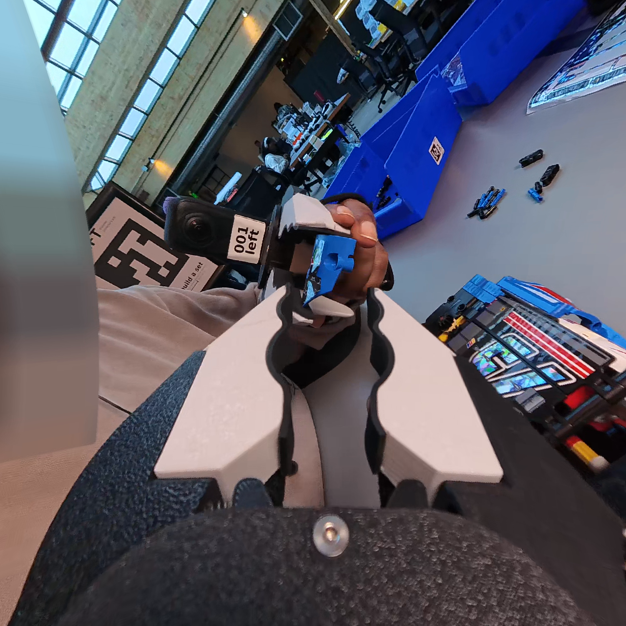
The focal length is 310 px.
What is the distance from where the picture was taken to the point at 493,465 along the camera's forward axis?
0.06m

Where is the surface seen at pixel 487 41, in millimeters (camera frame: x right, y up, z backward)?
(268, 414, -463)

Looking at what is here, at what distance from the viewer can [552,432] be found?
12.3cm

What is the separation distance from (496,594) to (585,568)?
0.71 inches

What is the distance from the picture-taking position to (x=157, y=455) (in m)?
0.07

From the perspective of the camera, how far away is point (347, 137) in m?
2.58

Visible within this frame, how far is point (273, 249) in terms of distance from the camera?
0.816 ft

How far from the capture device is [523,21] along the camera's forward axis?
1.488ft

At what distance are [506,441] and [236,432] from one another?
2.36 inches

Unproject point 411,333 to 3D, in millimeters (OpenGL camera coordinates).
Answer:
(33, -7, -100)

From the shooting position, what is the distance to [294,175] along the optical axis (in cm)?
455.0

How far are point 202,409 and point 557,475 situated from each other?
0.08 m

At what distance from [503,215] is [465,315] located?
18.3cm

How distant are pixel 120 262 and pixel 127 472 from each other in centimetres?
81.5

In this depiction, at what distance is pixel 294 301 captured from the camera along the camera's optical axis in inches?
6.21

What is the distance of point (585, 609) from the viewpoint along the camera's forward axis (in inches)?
1.64

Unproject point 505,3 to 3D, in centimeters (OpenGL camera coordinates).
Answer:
(28.2, 45.0, -44.1)

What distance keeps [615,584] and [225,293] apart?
49.1 centimetres
